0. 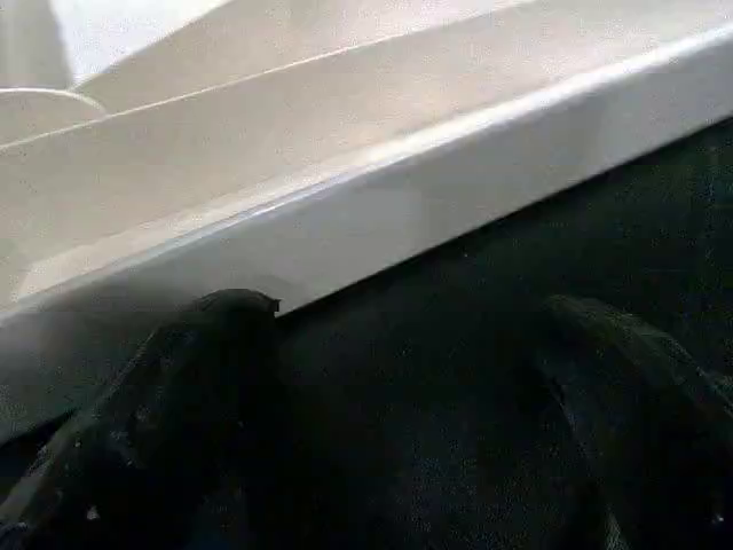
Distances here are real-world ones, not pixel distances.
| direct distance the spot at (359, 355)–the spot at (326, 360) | 8mm. |
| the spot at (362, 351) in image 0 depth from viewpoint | 120mm. |
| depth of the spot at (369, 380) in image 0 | 116mm. |
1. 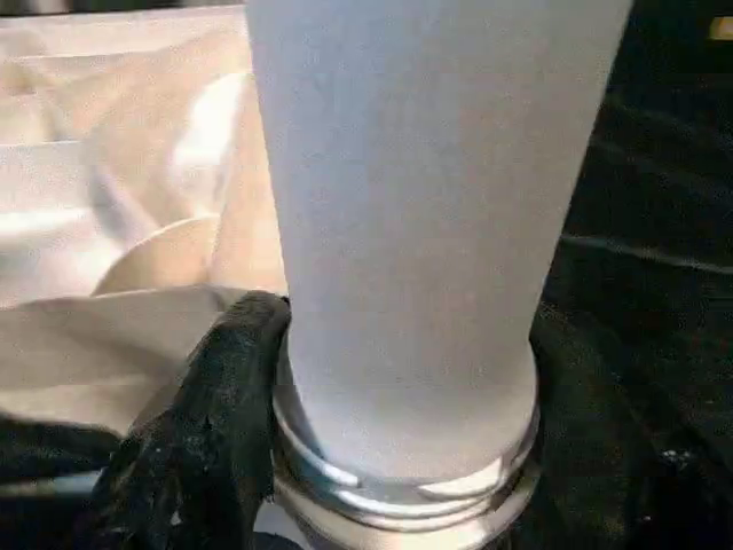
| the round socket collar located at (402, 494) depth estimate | 74mm. |
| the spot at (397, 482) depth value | 74mm. |
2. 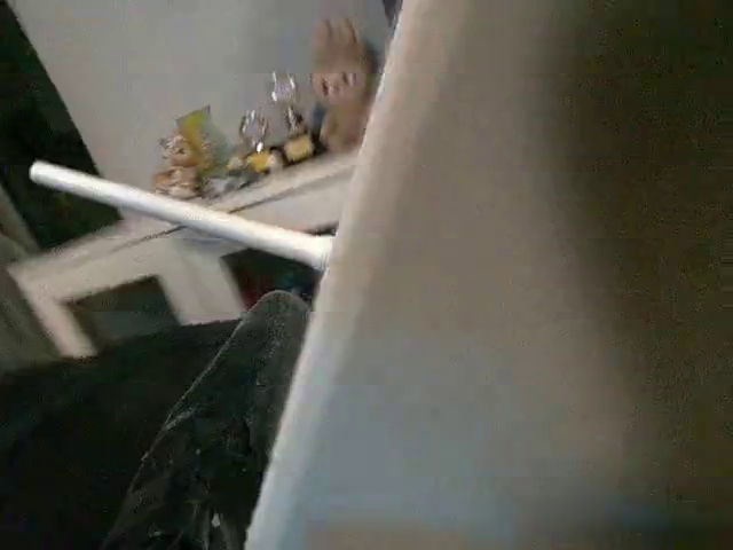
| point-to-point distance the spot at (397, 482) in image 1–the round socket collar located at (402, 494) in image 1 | 2mm. |
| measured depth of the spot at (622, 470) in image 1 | 64mm. |
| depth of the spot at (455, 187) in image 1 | 51mm. |
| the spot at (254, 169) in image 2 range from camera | 835mm. |
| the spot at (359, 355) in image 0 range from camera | 119mm. |
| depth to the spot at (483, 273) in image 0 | 131mm. |
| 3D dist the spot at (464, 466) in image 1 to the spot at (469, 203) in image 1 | 45mm. |
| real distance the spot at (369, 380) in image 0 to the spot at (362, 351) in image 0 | 8mm. |
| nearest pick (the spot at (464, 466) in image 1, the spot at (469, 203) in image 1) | The spot at (469, 203) in image 1. |
